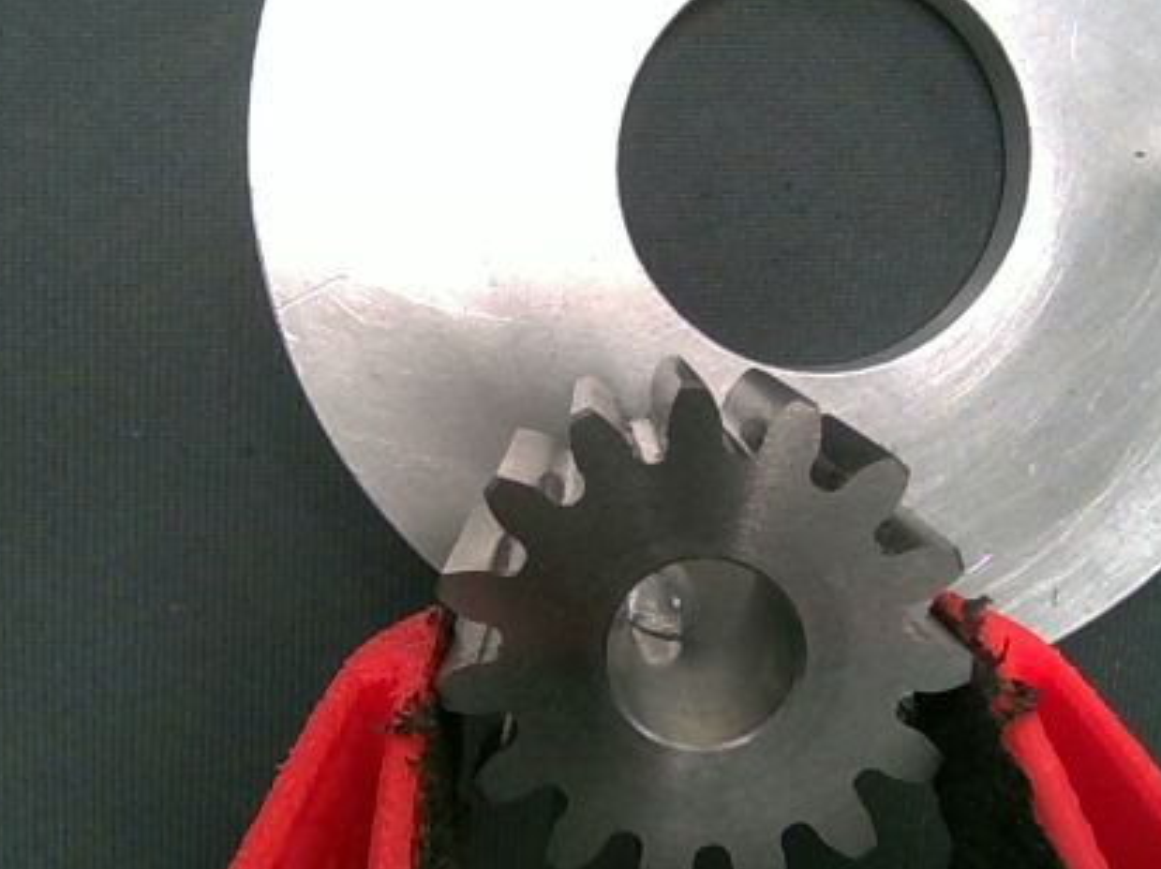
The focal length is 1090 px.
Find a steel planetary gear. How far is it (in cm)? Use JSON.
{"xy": [690, 586], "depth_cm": 8.8}
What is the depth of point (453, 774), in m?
0.08
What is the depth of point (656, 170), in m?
0.14
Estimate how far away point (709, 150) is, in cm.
13.6
